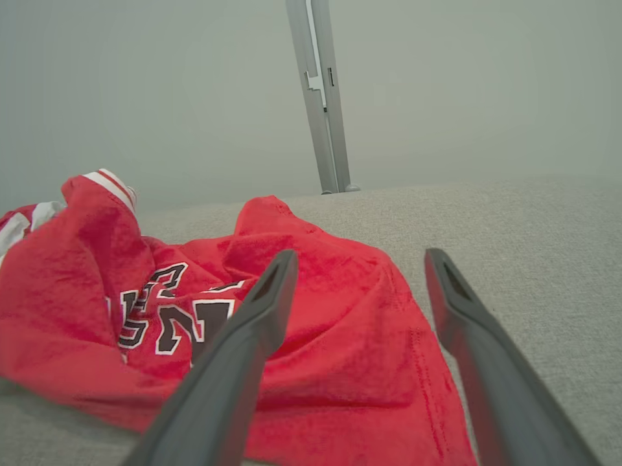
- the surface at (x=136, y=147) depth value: 78.7 cm.
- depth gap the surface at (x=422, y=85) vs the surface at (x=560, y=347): 44.6 cm.
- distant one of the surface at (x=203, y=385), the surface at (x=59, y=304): The surface at (x=59, y=304).
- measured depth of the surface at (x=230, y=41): 64.0 cm.
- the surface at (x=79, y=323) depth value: 22.8 cm.
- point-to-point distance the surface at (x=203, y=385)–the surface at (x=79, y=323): 21.3 cm.
